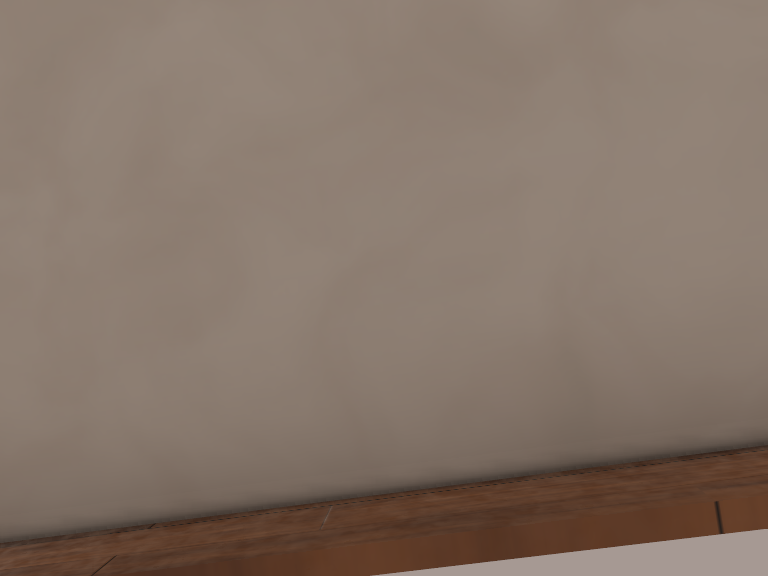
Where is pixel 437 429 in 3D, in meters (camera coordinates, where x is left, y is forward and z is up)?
(-0.105, 1.239, -0.278)

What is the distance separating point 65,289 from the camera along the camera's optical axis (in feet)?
4.266

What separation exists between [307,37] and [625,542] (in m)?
1.080

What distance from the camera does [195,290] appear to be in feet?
4.198

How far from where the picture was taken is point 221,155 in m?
1.279

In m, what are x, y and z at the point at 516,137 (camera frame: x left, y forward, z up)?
(-0.260, 1.235, 0.295)

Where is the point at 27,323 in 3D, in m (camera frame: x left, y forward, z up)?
(0.738, 1.305, -0.073)

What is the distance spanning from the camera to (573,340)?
4.008 feet

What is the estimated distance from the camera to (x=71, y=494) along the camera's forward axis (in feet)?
4.242

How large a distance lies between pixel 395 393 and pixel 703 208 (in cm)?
69.1

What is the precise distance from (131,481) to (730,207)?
4.261 feet

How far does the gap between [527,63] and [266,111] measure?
52.7 cm

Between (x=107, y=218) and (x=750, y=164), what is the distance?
1.273 metres

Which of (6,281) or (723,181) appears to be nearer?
(723,181)

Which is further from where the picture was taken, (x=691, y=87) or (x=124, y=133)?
(x=124, y=133)

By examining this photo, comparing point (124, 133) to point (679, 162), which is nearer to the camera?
point (679, 162)

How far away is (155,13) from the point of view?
1.294 m

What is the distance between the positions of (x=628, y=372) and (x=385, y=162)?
62.4 cm

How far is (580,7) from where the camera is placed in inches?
48.41

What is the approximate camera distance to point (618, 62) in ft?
4.012

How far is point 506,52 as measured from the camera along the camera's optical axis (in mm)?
1239
